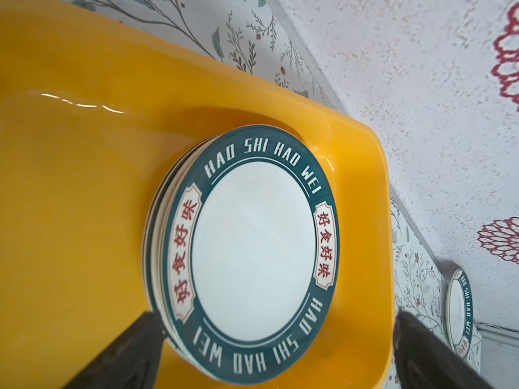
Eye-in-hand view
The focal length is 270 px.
- how far from the yellow plastic bin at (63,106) are the gripper tips right now
(a) 331 mm
(b) 177 mm
- (b)
